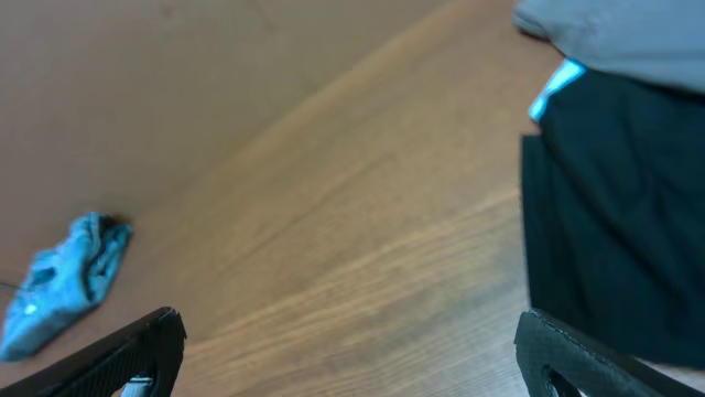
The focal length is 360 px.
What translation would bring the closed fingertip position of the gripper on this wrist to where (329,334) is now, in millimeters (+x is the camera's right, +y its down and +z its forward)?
(-16, 79, 200)

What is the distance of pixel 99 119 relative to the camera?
59.4 centimetres

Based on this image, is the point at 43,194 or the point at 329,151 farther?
the point at 43,194

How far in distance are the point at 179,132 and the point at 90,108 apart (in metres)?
0.135

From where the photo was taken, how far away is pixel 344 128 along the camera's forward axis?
47.8cm

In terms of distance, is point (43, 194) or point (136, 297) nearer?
point (136, 297)

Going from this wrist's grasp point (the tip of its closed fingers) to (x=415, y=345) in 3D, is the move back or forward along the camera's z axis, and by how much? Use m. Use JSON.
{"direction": "forward", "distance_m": 0.152}

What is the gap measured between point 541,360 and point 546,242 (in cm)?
16.8

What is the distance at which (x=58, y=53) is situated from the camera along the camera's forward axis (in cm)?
51.8

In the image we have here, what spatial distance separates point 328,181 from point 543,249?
25.3cm

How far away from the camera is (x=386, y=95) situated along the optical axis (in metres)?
0.467

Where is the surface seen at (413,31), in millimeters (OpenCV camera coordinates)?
(96, -246, 529)

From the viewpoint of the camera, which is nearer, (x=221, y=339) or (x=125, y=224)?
(x=221, y=339)

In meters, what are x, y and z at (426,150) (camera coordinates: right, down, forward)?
(0.078, -0.046, 0.358)

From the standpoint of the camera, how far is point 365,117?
0.463m

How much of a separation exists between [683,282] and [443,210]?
157 mm

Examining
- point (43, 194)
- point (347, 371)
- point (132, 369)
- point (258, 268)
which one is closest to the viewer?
point (132, 369)

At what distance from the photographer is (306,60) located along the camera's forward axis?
0.570 m

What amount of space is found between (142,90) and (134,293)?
1.053 ft

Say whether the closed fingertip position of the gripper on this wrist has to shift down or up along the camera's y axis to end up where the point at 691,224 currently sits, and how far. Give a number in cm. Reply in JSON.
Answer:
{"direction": "up", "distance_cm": 2.1}

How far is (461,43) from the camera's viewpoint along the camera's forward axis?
0.437 metres

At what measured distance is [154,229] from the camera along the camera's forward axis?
0.664 metres

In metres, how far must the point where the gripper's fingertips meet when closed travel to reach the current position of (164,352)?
0.045

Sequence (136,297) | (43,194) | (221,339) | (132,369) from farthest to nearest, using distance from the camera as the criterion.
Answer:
(43,194), (136,297), (221,339), (132,369)

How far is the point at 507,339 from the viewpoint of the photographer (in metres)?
0.216

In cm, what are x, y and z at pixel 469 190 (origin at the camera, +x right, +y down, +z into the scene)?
(10.1, -0.6, 29.8)

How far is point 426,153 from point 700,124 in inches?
7.75
